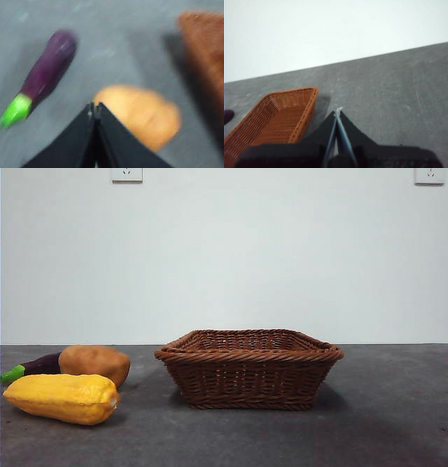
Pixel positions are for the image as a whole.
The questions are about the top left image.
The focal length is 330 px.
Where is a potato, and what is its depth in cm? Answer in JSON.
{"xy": [141, 115], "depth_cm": 32.1}
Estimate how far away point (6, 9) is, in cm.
54.1
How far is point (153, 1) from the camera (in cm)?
67.5
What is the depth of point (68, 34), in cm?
44.4
